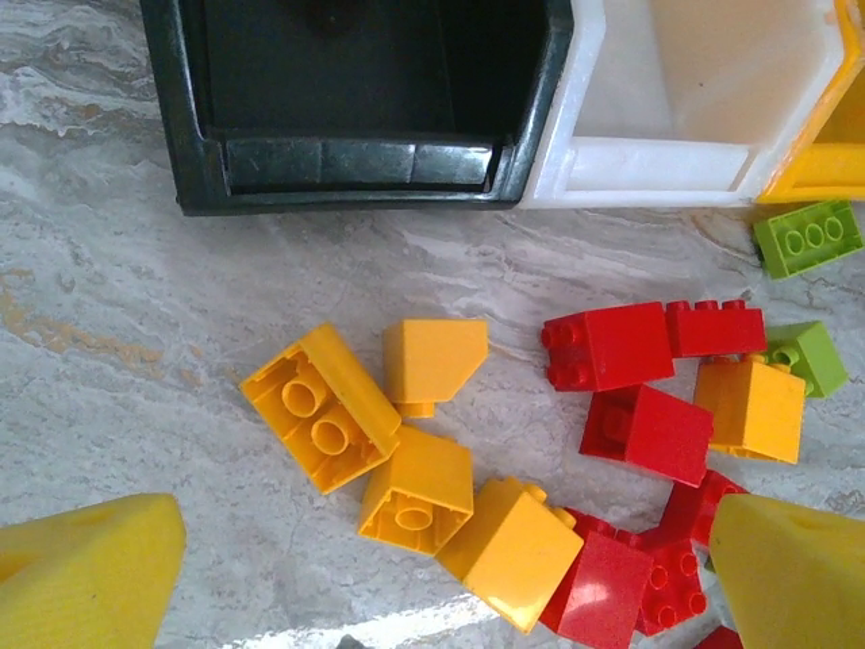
From the viewpoint of this photo, the green brick at pixel x=808, y=238 is 29 centimetres away.
To bring the tool in line with the green brick at pixel x=808, y=238, nudge it right.
